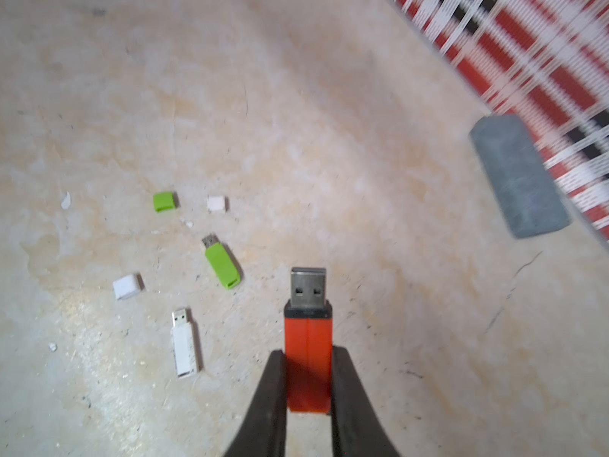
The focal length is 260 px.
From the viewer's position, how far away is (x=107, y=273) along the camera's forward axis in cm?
24.3

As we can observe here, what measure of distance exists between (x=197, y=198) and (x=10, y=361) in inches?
7.63

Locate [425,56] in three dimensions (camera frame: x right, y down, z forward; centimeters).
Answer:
(20.2, -26.8, 42.1)

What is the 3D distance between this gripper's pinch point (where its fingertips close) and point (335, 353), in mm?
15

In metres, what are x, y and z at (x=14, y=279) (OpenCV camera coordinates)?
(-0.258, 0.042, 0.229)

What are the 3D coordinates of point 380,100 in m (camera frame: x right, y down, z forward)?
(0.112, -0.175, 0.373)

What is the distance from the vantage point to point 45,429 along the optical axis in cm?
20.3

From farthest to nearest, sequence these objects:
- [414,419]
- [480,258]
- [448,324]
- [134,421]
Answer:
[480,258], [448,324], [414,419], [134,421]

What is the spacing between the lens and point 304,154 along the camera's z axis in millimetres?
322

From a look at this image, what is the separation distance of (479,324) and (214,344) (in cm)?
28.7

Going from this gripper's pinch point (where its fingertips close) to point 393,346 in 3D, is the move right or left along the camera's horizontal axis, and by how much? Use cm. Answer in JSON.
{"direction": "right", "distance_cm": 9.1}

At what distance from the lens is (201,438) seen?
217mm

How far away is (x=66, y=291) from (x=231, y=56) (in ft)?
1.053

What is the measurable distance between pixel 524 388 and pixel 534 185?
226 mm

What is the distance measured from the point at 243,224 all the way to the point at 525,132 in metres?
0.402

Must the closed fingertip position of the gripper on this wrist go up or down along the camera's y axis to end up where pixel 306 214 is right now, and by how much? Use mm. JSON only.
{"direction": "up", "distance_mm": 64}

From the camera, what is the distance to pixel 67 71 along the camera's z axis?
300 millimetres

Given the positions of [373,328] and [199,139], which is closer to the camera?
[373,328]

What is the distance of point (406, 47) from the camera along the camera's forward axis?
42.0 cm

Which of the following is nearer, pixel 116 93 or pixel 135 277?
pixel 135 277

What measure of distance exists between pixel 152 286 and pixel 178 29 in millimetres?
325

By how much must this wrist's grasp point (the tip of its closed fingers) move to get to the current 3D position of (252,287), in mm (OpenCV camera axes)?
(-54, 6, 166)

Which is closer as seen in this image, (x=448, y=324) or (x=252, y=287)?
(x=252, y=287)

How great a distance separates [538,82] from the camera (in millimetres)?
383

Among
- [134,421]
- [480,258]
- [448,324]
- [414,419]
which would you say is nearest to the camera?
[134,421]

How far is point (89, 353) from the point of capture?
0.728 feet

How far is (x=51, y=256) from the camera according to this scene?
240 millimetres
